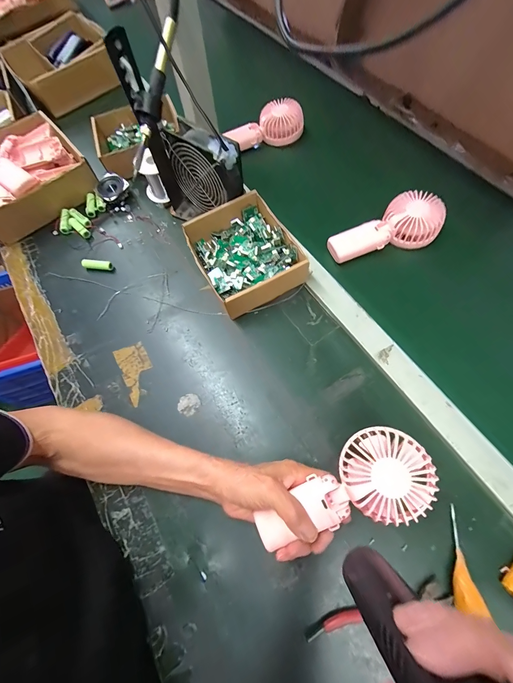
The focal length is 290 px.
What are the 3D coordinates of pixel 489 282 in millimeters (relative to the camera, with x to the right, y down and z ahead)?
(524, -134, 643)

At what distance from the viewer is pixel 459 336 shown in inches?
27.52

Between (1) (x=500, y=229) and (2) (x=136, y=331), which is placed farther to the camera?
(1) (x=500, y=229)

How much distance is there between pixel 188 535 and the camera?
337 millimetres

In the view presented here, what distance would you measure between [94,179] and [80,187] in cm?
4.6

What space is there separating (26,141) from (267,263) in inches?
20.84

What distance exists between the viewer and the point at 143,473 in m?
0.325

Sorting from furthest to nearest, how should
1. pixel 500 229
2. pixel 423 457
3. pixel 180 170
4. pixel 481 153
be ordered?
pixel 500 229 → pixel 481 153 → pixel 180 170 → pixel 423 457

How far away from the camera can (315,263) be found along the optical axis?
44.6cm

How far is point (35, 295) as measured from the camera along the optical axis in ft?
1.554

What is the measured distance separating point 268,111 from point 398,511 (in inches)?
27.12

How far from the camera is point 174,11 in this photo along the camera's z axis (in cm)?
33.8

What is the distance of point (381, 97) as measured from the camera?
578mm

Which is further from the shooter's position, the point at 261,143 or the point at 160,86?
the point at 261,143

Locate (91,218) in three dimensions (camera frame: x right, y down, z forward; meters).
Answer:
(-0.305, -0.228, 0.528)

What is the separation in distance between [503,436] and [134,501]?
74.2 cm

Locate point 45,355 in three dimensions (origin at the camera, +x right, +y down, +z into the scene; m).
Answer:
(-0.323, 0.021, 0.437)

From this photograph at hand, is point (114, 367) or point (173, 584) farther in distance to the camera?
point (114, 367)

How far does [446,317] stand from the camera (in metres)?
0.706

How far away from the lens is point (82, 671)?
1.556 feet

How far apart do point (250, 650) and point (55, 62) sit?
118.3 centimetres

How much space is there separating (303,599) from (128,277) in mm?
496

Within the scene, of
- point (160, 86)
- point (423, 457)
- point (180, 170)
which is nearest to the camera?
point (423, 457)
